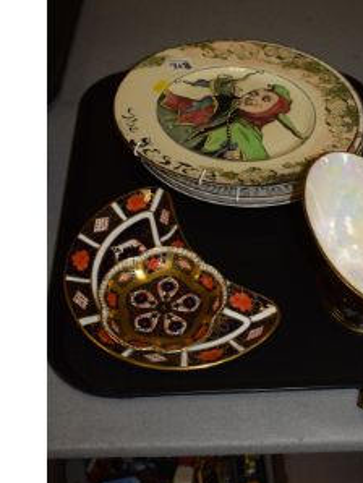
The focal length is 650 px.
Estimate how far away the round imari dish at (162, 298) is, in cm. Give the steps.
Opposite edges: (97, 297), (226, 297)
True size: about 12.9 cm
Apparent size = 226 - 97 = 129 px
Distance = focal length * true size / apparent size = 650 * 12.9 / 129 = 65.0 cm
